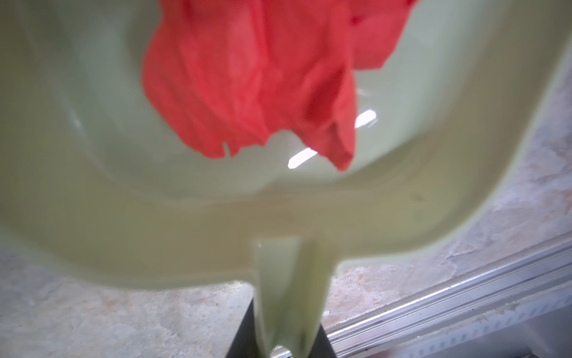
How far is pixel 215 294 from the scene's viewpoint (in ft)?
0.364

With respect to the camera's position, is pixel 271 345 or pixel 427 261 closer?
pixel 271 345

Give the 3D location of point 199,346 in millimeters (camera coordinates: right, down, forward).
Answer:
(-53, 101, 138)

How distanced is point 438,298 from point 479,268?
36 mm

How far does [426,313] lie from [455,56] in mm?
186

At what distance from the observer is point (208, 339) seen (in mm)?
135

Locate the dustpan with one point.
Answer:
[185,236]

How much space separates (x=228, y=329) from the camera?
133 mm

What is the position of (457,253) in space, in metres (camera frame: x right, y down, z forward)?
(0.120, 0.039, 0.132)

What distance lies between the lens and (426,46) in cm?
6.1

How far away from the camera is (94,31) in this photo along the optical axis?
0.054 m

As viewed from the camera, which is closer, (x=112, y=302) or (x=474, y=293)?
(x=112, y=302)

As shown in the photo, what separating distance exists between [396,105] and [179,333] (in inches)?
6.36

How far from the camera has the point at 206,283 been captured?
0.080 meters

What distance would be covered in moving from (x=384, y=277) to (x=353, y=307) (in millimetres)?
33

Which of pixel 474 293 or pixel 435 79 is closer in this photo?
pixel 435 79

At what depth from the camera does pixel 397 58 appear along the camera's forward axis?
62 mm

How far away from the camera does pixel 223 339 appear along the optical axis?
0.454 feet
